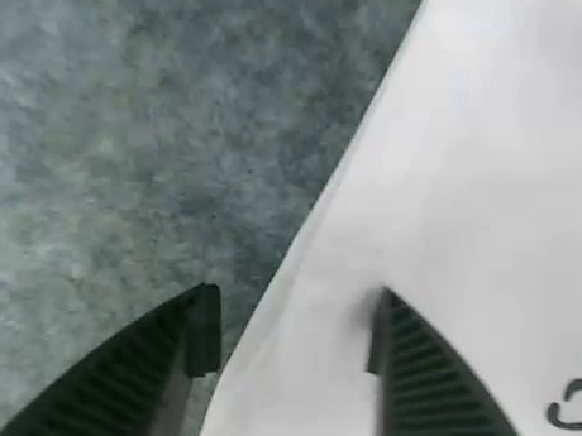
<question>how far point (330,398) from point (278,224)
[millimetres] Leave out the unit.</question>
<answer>43</answer>
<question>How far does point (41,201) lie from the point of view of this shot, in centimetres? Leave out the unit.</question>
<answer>12.3</answer>
